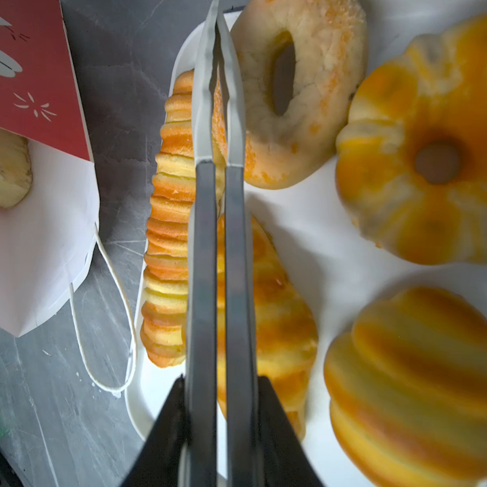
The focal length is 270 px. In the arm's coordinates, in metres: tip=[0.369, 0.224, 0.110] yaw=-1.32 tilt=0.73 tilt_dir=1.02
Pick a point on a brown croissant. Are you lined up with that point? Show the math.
Brown croissant: at (287, 333)
Where the gripper would land if it went straight down: (268, 346)
Gap right in the picture ≈ 0.008 m
Gap up in the picture ≈ 0.005 m
Picture right, in the arm's axes = (cos(yaw), sin(yaw)) = (cos(-1.32), sin(-1.32)) = (0.248, -0.969)
Picture up, in the arm's axes = (-sin(yaw), cos(yaw)) = (0.969, 0.248)
Move = gap right * picture right + gap up * picture up = 0.008 * (0.248, -0.969) + 0.005 * (0.969, 0.248) = (0.007, -0.007) m
Target = tip + move = (0.369, 0.224) + (0.007, -0.007) = (0.376, 0.217) m
Distance to move = sqrt(0.007^2 + (-0.007)^2) = 0.010 m
Lined up (within 0.02 m)? 0.010 < 0.02, so yes
